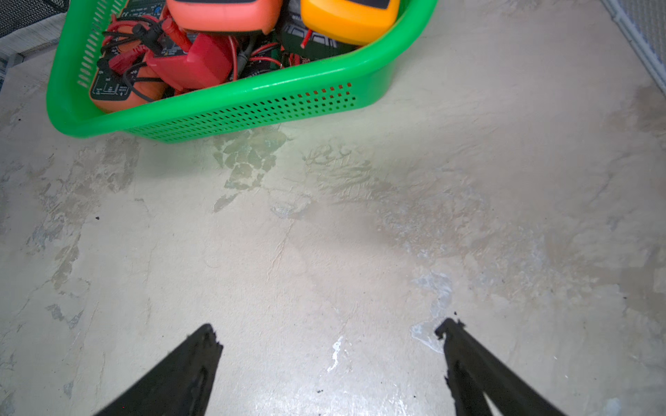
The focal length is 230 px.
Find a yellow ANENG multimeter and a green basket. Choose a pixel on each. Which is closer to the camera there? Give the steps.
Yellow ANENG multimeter: pixel (355, 22), depth ≈ 15.1 cm
Green basket: pixel (239, 100), depth ≈ 17.5 cm
Comparison: 15.1 < 17.5
Closer: yellow ANENG multimeter
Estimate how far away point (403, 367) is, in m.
0.192
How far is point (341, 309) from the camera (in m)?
0.214
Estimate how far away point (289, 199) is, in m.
0.252
